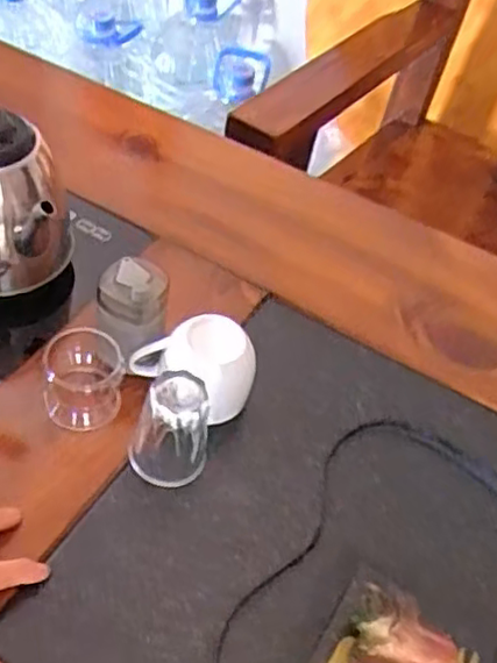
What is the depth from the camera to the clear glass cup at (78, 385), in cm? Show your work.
Edge pixels: (83, 327), (83, 431)
Physical span parallel to the image plane ~ 8.5 cm
Apparent span = 431 - 327 = 104 px
Focal length ~ 760 px
Distance from the camera = focal length * physical span / apparent span = 760 * 8.5 / 104 = 62.1 cm
